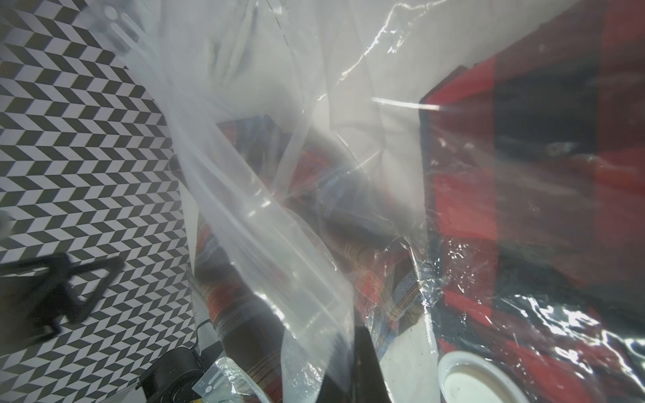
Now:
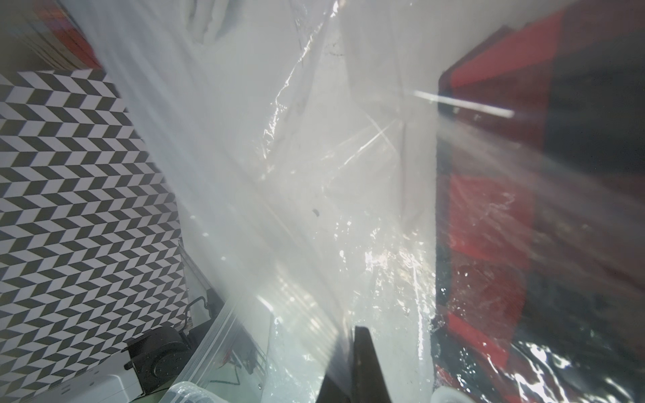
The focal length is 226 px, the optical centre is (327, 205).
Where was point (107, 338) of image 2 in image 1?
[115, 369]
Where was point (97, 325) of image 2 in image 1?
[107, 356]
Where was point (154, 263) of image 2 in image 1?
[162, 288]
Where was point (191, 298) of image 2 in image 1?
[198, 322]
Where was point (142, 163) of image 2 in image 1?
[152, 191]
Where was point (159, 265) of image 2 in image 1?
[167, 290]
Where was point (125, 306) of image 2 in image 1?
[133, 334]
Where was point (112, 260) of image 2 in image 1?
[122, 287]
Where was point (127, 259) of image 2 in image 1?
[136, 285]
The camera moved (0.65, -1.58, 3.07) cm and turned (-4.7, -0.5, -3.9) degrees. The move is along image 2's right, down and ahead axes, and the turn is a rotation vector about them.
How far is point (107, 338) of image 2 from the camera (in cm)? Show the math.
Match in image 1: (115, 369)
Lens distortion: small, but non-square pixels can throw off triangulation
Estimated depth ≈ 61.1 cm
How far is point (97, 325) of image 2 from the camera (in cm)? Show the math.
Match in image 1: (107, 356)
Lens distortion: small, but non-square pixels can throw off triangulation
Estimated depth ≈ 58.3 cm
